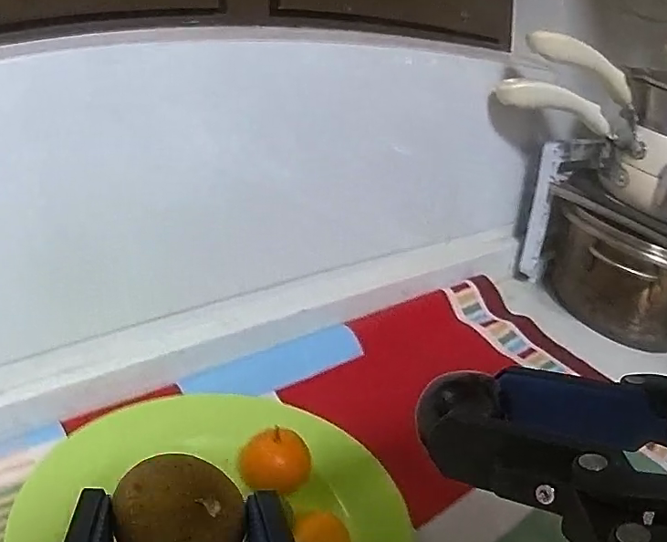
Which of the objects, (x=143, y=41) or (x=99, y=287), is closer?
(x=143, y=41)

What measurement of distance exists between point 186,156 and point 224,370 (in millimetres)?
153

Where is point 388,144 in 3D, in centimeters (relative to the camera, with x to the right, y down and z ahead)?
(4.8, -10.2, 44.9)

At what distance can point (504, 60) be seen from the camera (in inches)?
20.90

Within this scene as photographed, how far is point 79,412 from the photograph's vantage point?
323 millimetres

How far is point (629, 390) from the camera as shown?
0.464 feet

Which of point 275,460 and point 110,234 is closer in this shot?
point 275,460

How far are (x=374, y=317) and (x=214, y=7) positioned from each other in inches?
10.96

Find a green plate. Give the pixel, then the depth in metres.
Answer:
(372, 493), 0.300 metres

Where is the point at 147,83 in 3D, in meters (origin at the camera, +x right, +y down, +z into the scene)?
(-0.100, -0.110, 0.297)

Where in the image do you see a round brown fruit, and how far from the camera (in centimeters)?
(178, 515), 9.6 centimeters

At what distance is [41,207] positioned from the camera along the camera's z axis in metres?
0.280

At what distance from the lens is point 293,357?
0.419m

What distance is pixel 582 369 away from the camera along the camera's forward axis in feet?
1.589

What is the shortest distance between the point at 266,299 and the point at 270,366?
0.050 meters

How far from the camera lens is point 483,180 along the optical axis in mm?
560

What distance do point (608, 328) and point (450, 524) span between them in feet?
1.105

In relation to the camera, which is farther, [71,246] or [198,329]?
[198,329]

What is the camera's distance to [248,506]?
107 millimetres
